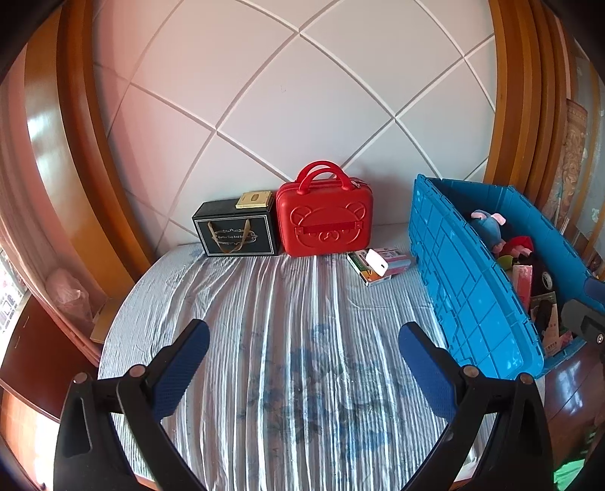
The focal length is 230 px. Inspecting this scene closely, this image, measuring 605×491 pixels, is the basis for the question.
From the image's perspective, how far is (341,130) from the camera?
2.196 ft

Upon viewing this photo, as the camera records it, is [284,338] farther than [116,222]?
No

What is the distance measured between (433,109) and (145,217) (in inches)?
46.36

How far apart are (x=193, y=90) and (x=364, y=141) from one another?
589mm

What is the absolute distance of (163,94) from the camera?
0.519m

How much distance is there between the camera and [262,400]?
0.443 m

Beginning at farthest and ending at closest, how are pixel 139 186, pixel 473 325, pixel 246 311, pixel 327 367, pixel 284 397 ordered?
pixel 139 186, pixel 246 311, pixel 327 367, pixel 284 397, pixel 473 325

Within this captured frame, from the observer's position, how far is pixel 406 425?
0.367 meters

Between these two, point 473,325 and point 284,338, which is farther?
point 284,338

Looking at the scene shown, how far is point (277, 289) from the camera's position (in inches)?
27.12

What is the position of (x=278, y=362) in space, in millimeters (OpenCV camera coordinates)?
(-58, 252, 516)

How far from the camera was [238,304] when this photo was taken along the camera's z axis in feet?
2.143

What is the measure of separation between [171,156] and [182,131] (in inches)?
3.92

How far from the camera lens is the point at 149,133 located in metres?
0.594

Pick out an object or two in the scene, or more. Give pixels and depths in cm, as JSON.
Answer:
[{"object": "blue crate", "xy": [464, 286], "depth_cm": 36.5}]

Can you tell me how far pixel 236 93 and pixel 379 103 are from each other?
452mm

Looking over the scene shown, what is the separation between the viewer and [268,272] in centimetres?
74.3

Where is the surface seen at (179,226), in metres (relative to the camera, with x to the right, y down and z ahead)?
(-0.499, -0.122, 0.847)
